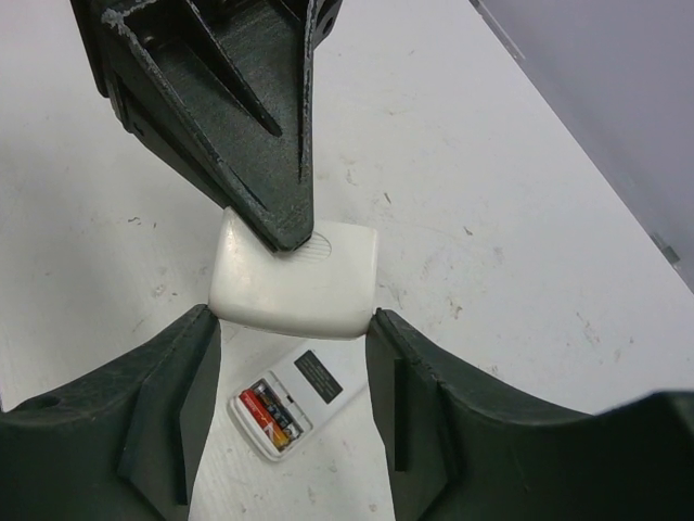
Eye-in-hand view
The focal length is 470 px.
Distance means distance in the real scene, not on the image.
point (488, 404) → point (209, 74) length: 122 millimetres
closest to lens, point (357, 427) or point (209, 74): point (209, 74)
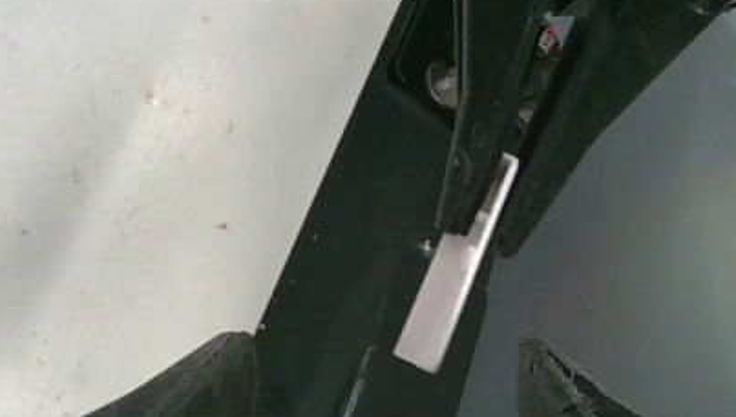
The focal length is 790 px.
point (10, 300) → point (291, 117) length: 170 millimetres
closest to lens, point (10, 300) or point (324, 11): point (10, 300)
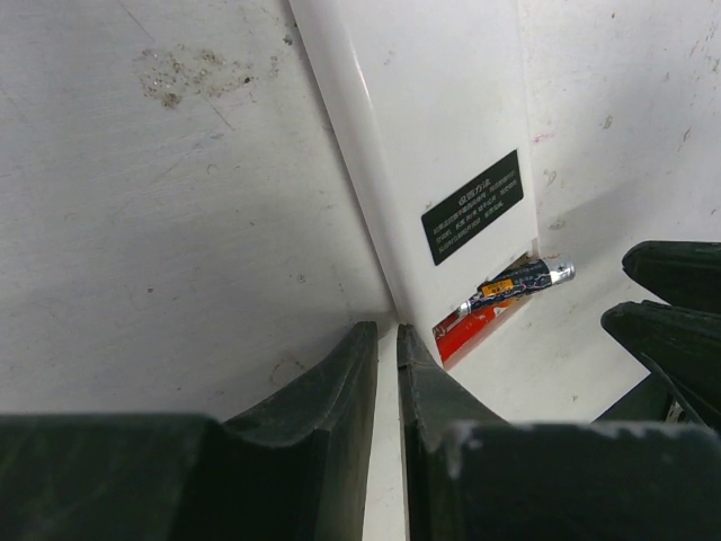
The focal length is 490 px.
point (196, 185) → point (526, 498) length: 96 millimetres
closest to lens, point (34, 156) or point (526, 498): point (526, 498)
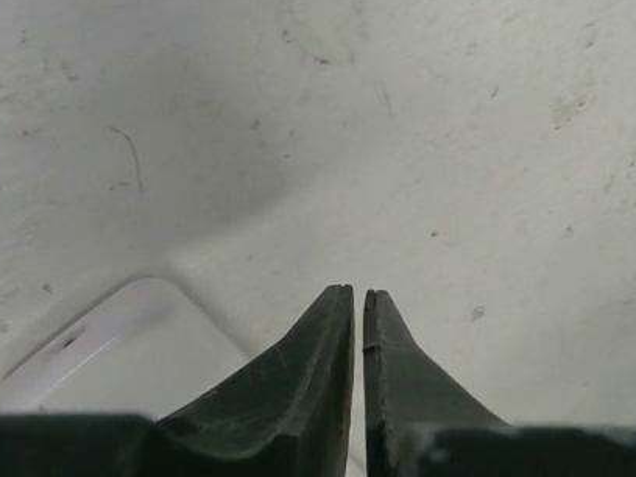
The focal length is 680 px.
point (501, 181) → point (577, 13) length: 56 millimetres
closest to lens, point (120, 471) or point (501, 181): point (120, 471)
